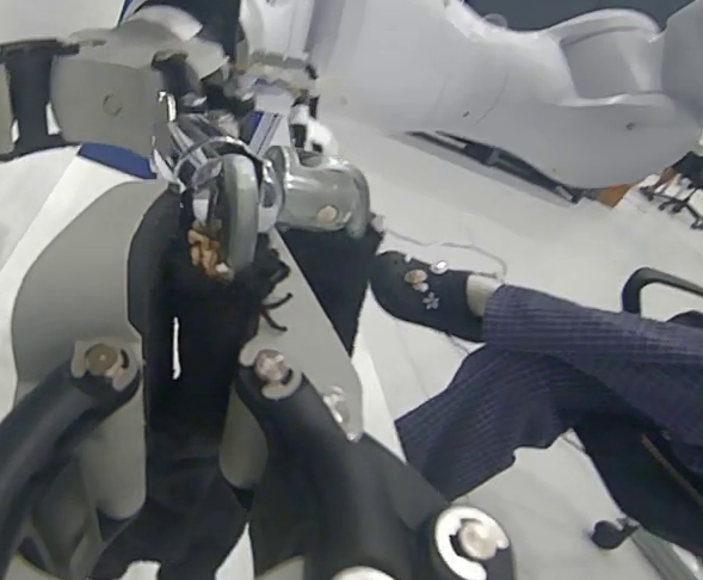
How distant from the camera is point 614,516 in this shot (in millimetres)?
1766

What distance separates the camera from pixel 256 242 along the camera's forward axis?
0.106 meters

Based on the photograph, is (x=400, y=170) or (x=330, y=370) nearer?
(x=330, y=370)

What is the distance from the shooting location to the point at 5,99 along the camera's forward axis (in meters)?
0.194

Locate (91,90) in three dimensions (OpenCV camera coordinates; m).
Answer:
(-0.102, -0.082, 0.211)

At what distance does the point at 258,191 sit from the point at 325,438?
0.043m

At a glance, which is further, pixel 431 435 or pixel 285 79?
pixel 431 435

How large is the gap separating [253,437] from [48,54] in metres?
0.189

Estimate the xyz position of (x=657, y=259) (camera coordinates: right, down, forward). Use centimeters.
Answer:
(194.7, -21.9, 447.0)

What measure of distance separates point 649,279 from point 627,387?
49.0cm

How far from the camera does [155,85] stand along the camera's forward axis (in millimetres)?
208

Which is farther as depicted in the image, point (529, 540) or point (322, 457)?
point (529, 540)

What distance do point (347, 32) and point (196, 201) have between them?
0.301 metres

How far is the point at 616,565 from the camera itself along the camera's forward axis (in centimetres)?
160.4

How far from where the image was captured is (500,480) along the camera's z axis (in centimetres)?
167.4

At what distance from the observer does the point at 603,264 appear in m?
3.868

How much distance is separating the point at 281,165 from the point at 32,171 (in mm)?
429

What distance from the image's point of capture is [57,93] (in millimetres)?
210

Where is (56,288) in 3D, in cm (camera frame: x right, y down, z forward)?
(-4.4, 0.0, 8.0)

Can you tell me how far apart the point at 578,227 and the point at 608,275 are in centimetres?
68.5

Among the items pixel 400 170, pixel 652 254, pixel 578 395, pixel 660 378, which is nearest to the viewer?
pixel 660 378

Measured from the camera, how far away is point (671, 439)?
94.7 cm

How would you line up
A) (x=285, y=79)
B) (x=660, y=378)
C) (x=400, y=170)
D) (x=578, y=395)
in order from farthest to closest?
1. (x=400, y=170)
2. (x=578, y=395)
3. (x=660, y=378)
4. (x=285, y=79)
